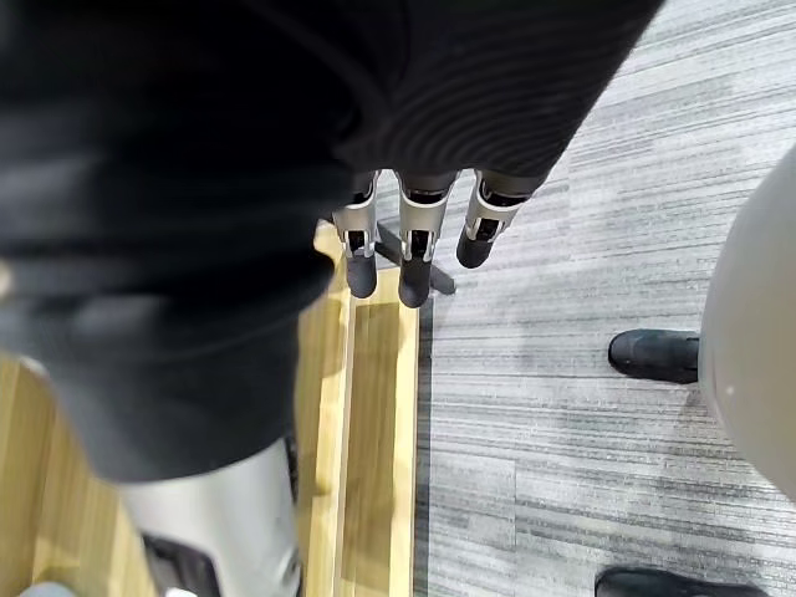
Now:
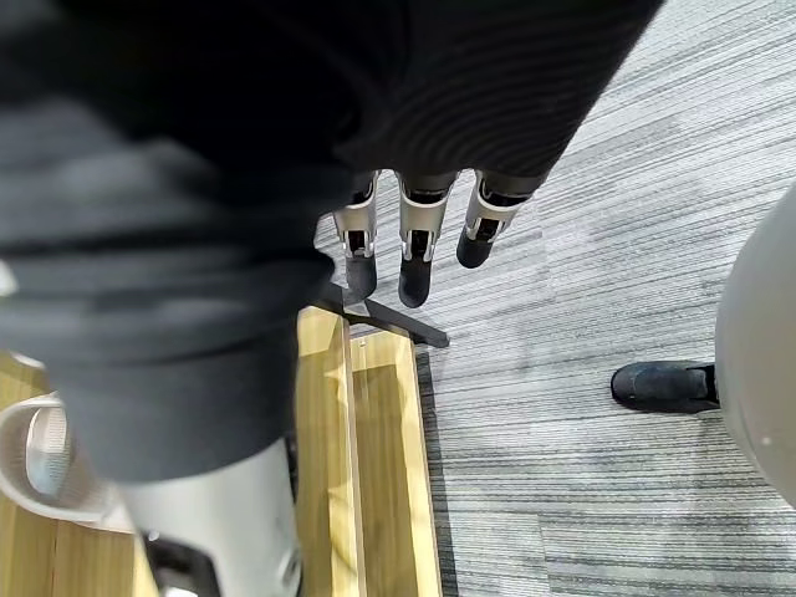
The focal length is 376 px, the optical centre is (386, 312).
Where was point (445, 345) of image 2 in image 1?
[451, 292]
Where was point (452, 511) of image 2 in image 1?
[433, 450]
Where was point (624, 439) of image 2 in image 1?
[612, 401]
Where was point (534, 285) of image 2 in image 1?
[551, 240]
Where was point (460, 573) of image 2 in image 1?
[433, 506]
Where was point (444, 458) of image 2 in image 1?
[434, 400]
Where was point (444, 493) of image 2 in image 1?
[429, 432]
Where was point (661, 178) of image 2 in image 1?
[702, 142]
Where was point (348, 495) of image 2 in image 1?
[338, 418]
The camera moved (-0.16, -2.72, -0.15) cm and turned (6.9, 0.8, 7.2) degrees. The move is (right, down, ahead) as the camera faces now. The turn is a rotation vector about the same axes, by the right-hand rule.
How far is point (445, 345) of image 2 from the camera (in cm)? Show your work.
Same point in image 1: (451, 292)
Lens distortion: small
With the camera's turn undone = (451, 292) rotated by (-6.9, -0.8, -7.2) degrees = (445, 330)
Shift in y = 330 − 345 = -15 px
Pixels from centre = 330 − 312 = 18 px
Depth = (focal length × move down − pixels from centre × move ahead) / shift = (376 × (-2.72) − 18 × (-0.15)) / (-15) = (-1022.72 − (-2.7)) / (-15) = -1020.02 / (-15) = 68.0 cm
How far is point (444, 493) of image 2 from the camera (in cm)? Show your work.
Same point in image 1: (429, 432)
Lens distortion: small
With the camera's turn undone = (429, 432) rotated by (-6.9, -0.8, -7.2) degrees = (444, 477)
Shift in y = 477 − 493 = -16 px
Pixels from centre = 477 − 312 = 165 px
Depth = (focal length × move down − pixels from centre × move ahead) / shift = (376 × (-2.72) − 165 × (-0.15)) / (-16) = (-1022.72 − (-24.75)) / (-16) = -997.97 / (-16) = 62.4 cm
